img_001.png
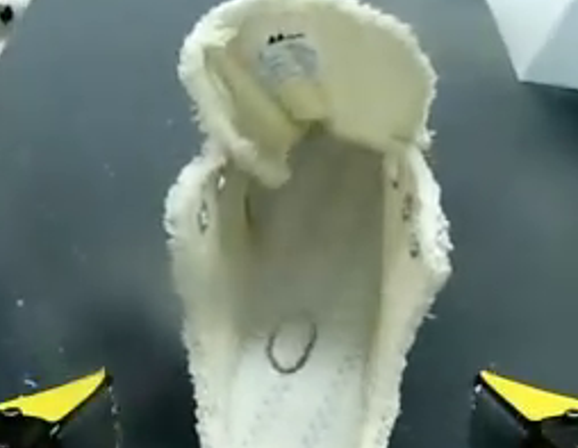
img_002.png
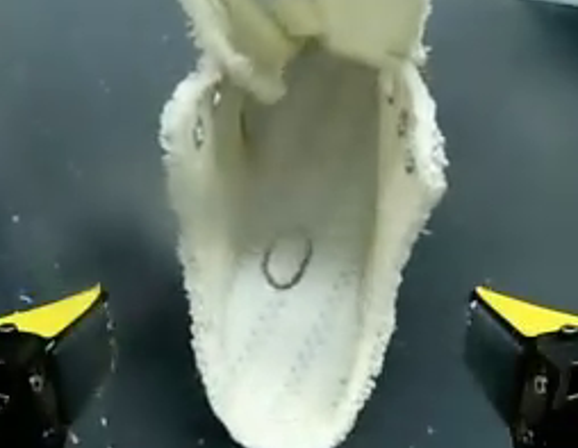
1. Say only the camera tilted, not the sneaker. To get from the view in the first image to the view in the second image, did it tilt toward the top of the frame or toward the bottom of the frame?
Toward the bottom of the frame.
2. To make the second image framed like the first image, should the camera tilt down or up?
Up.
